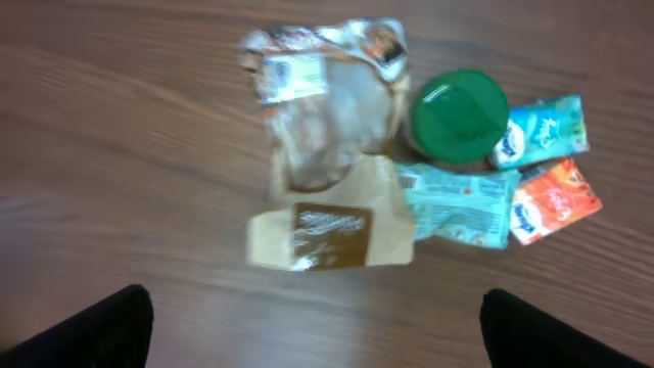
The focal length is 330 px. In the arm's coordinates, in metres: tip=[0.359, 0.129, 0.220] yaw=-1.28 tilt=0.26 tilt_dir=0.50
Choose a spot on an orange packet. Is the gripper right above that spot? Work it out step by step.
Orange packet: at (555, 199)
Where the gripper would land: (338, 182)
Error right in the image ~ 0.187 m
Error up in the image ~ -0.013 m
Image right, in the arm's axes = (cos(yaw), sin(yaw)) = (cos(-1.28), sin(-1.28)) = (0.287, -0.958)
Image up, in the arm's axes = (-sin(yaw), cos(yaw)) = (0.958, 0.287)
Move = error right * image right + error up * image up = 0.187 * (0.287, -0.958) + (-0.013) * (0.958, 0.287) = (0.041, -0.183) m
New position = tip + move = (0.359, 0.129) + (0.041, -0.183) = (0.400, -0.054) m
Length of the move = sqrt(0.041**2 + (-0.183)**2) = 0.188 m
Lined up (within 0.02 m)? 0.188 >= 0.02, so no
